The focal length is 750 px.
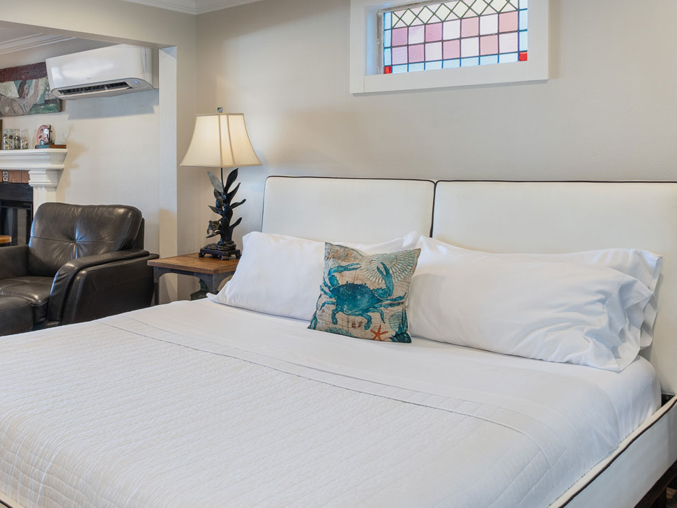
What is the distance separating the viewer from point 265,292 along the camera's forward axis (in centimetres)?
307

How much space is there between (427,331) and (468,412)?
2.68 ft

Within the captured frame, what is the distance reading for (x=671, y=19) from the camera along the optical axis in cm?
301

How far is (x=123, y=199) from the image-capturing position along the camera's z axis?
4.94 metres

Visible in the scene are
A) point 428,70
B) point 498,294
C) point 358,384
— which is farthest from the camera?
point 428,70

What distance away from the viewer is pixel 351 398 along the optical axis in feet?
6.64

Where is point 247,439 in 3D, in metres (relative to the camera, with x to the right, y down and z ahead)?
(-0.21, 0.42, 1.68)

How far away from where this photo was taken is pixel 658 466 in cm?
251

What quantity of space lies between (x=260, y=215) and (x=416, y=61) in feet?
3.84

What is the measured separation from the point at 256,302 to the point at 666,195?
5.04ft

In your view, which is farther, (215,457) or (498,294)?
(498,294)

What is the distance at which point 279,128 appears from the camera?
13.4ft

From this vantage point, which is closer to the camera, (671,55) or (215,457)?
(215,457)

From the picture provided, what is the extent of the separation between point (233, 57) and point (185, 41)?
344 mm

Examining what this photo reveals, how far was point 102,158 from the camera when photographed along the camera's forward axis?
16.6 feet

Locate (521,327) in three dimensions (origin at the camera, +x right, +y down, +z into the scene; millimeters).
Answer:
(579, 238, 2562)

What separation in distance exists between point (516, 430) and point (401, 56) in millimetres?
2326

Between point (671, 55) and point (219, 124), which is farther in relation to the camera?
point (219, 124)

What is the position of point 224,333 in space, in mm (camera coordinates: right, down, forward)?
(-419, 289, 2699)

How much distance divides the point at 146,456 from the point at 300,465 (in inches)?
12.7

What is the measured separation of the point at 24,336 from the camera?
2.45 meters

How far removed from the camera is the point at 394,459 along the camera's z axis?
5.30 feet

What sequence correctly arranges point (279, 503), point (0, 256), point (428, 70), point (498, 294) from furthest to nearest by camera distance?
1. point (0, 256)
2. point (428, 70)
3. point (498, 294)
4. point (279, 503)
